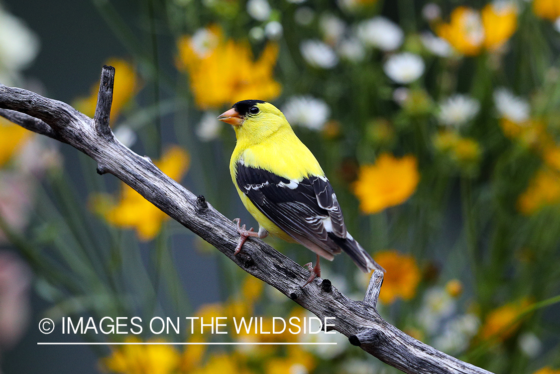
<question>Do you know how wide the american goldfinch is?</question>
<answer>5 centimeters</answer>
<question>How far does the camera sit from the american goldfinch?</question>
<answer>41 centimeters</answer>
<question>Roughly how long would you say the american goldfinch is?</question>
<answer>11 centimeters</answer>
